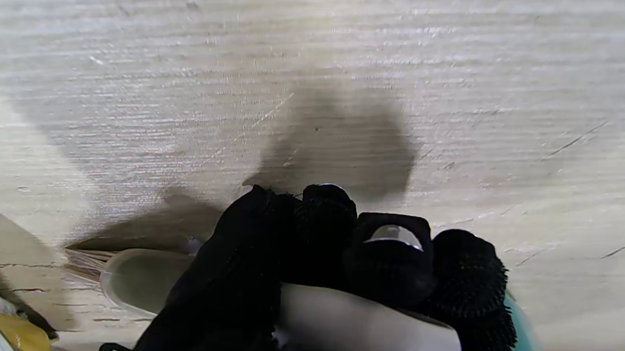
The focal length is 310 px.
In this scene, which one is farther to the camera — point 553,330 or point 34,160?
point 553,330

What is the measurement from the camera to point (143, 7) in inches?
2.71

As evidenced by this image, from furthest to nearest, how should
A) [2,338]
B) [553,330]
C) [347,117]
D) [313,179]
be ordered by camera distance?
[553,330] → [2,338] → [313,179] → [347,117]

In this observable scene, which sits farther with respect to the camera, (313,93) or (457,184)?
(457,184)

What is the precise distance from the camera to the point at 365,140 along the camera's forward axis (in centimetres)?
10.4

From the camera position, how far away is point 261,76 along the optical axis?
0.084m

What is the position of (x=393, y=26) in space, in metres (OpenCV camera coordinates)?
(0.019, -0.035, 0.075)

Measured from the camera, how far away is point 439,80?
8.7cm

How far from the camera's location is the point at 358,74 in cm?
8.4

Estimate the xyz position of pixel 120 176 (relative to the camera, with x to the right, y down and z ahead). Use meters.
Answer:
(-0.070, 0.000, 0.112)

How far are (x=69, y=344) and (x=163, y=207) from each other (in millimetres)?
321

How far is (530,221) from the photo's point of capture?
0.491 feet

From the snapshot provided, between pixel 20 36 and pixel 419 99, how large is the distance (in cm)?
10.1

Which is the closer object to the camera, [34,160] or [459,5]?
[459,5]

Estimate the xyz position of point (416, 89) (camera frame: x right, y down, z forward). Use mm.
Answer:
(29, -24, 89)

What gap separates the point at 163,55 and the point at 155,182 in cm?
5.5

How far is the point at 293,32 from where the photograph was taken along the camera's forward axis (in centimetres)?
7.5

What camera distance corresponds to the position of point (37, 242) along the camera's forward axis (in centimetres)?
14.8

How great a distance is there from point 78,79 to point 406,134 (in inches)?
3.72

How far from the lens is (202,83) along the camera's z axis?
84mm

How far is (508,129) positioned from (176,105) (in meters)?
0.103

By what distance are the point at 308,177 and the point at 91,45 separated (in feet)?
0.242

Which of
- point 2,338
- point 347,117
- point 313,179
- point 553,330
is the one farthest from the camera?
point 553,330
